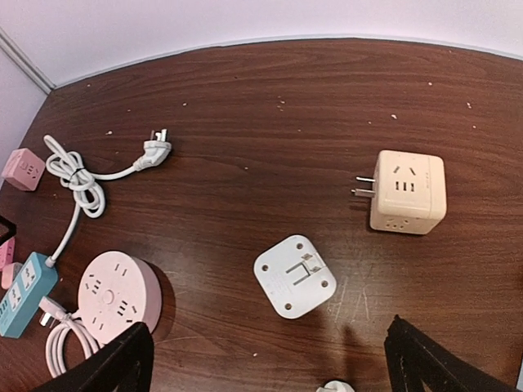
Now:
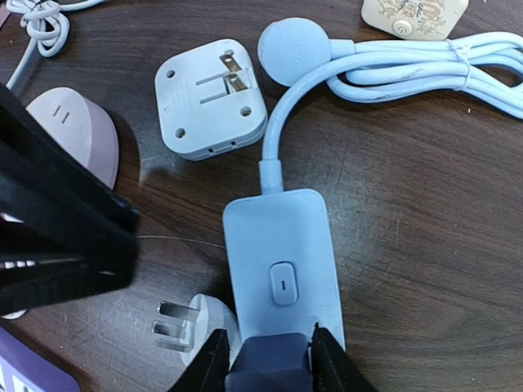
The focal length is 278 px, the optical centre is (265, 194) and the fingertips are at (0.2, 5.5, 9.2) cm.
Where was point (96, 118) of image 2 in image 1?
[145, 273]
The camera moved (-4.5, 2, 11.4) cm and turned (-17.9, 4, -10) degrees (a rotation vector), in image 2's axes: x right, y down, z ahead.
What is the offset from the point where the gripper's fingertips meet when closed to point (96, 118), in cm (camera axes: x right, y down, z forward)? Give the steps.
Same point in image 1: (145, 273)
Lens distortion: too large to triangulate
Estimated depth ≈ 13.8 cm
Right of the camera ≈ -9.9 cm
Down from the camera ≈ -4.4 cm
From the fingertips = (right, down, depth) - fingertips = (-9.9, -4.4, 13.8) - (0.2, 5.5, 9.2) = (-10.1, -9.9, 4.6) cm
Is that point where the fingertips would close? no
